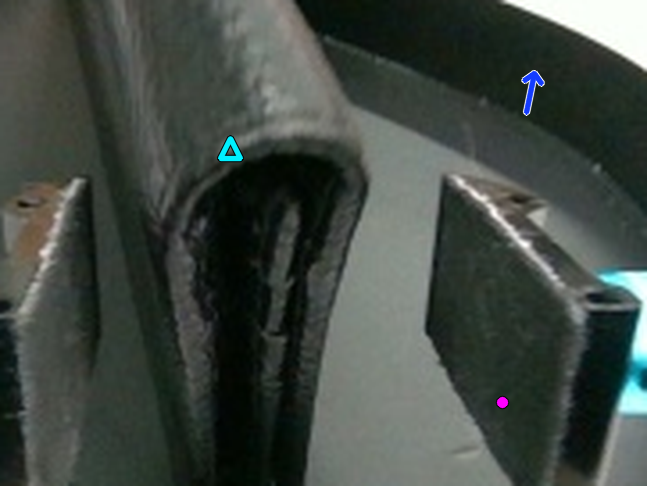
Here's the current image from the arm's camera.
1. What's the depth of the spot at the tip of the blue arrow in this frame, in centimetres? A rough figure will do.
20
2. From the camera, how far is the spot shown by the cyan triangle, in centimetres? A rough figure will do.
6
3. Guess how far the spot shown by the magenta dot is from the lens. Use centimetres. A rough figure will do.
9
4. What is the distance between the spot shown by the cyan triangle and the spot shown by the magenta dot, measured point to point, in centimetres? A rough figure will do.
5
